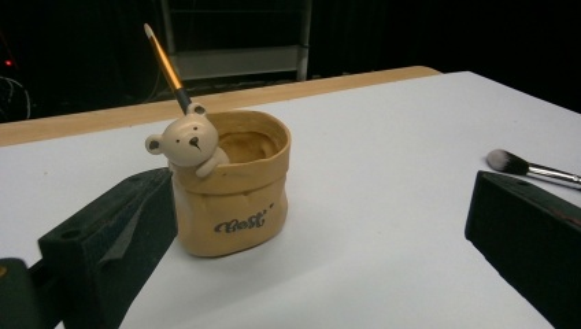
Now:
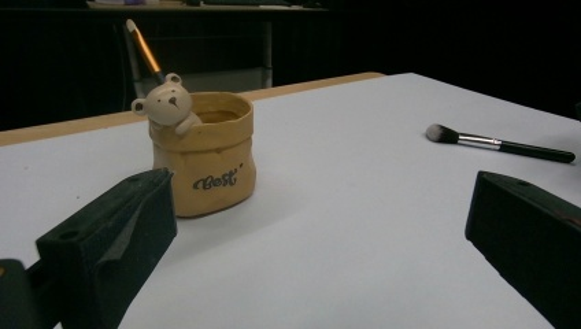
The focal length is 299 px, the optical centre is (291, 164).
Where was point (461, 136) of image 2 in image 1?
[531, 167]
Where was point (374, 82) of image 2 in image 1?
[427, 83]
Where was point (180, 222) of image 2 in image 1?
[198, 262]
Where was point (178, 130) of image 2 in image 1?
[200, 173]
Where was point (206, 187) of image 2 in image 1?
[229, 230]
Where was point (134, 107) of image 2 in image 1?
[149, 145]
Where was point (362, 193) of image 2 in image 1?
[409, 240]
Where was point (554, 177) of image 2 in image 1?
out of view
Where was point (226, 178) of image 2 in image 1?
[253, 221]
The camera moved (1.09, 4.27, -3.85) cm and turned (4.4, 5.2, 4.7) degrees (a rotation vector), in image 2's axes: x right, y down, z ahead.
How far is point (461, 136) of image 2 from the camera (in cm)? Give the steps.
In image 1: (531, 167)
Lens distortion: small
Without the rotation = (531, 167) rotated by (-4.4, -5.2, -4.7) degrees = (490, 172)
Disparity in y = 172 - 136 = 36 px
Pixels from centre = 172 - 164 = 8 px
Depth = (focal length × move down - pixels from centre × move ahead) / disparity = (299 × 4.27 - 8 × (-3.85)) / 36 = (1276.73 - (-30.8)) / 36 = 1307.53 / 36 = 36.3 cm
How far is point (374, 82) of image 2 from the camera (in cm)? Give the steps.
In image 1: (427, 83)
Lens distortion: small
Without the rotation = (427, 83) rotated by (-4.4, -5.2, -4.7) degrees = (388, 100)
Disparity in y = 100 - 82 = 18 px
Pixels from centre = 100 - 164 = -64 px
Depth = (focal length × move down - pixels from centre × move ahead) / disparity = (299 × 4.27 - (-64) × (-3.85)) / 18 = (1276.73 - 246.4) / 18 = 1030.33 / 18 = 57.2 cm
